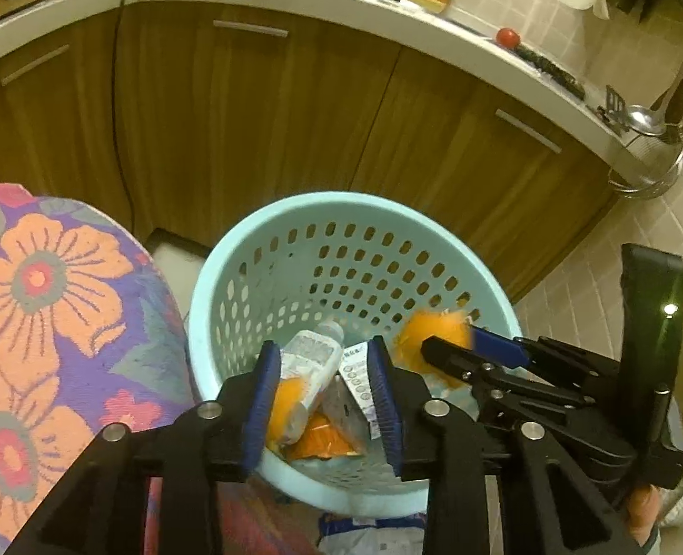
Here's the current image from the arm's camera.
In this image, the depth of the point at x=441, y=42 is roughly 368 millimetres.
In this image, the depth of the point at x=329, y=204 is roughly 293 millimetres.
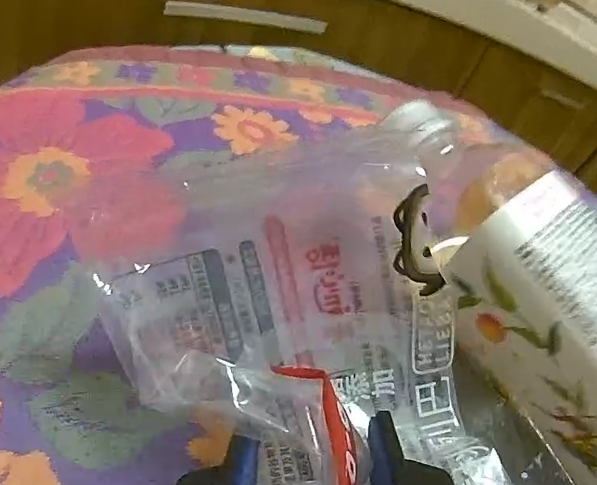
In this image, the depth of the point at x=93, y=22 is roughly 318 millimetres.
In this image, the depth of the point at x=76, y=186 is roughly 199 millimetres.
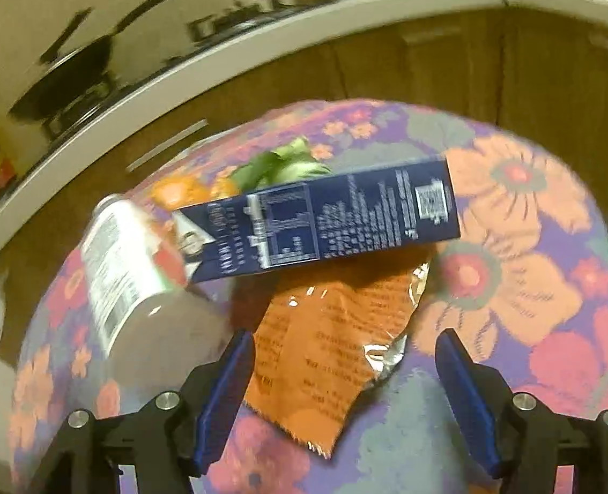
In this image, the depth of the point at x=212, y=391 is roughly 81 millimetres.
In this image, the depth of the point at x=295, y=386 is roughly 138 millimetres.
